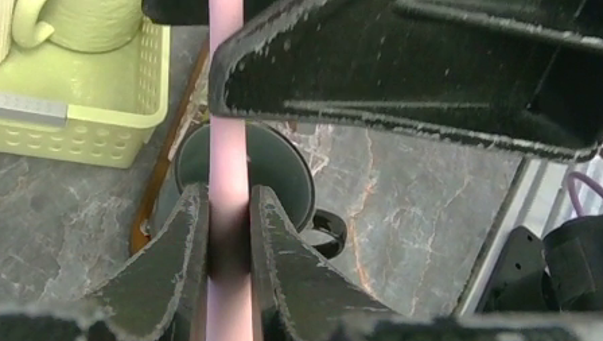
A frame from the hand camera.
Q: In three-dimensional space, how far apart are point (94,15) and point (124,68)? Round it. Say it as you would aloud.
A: six centimetres
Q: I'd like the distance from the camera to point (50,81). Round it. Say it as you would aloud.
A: forty-five centimetres
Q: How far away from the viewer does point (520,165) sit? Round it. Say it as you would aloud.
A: sixty-six centimetres
